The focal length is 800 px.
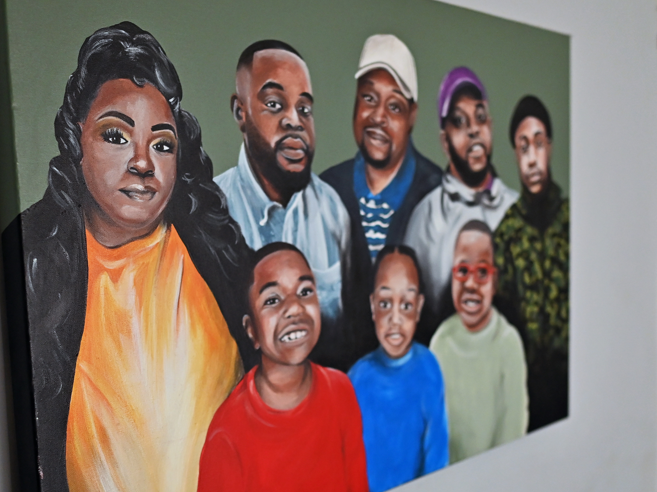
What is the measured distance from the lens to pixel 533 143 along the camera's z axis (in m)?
1.29

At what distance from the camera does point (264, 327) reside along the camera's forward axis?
881 mm

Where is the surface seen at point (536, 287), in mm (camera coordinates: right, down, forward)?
(339, 68, 1299)

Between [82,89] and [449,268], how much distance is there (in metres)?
0.60

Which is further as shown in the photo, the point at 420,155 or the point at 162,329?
the point at 420,155

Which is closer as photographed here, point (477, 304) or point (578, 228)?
point (477, 304)

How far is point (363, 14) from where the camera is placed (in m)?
0.99

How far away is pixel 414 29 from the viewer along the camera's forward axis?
3.52 ft

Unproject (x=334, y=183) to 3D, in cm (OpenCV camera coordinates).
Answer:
(1, -7, 96)

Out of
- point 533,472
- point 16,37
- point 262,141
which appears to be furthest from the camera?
point 533,472

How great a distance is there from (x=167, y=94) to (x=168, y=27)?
7cm

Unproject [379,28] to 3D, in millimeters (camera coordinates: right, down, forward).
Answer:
(65, -275, 1017)

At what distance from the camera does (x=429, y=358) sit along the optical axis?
1097 millimetres

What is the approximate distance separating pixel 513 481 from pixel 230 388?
0.65 m

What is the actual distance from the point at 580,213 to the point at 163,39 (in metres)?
0.90

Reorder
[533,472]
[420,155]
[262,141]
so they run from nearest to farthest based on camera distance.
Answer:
[262,141] → [420,155] → [533,472]

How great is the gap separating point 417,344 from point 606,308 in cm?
59

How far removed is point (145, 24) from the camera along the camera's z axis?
0.77 meters

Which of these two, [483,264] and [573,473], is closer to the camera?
[483,264]

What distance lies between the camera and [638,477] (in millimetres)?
1618

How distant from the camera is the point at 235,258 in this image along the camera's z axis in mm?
848

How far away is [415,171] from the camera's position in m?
1.08

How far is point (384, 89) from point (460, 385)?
0.44m
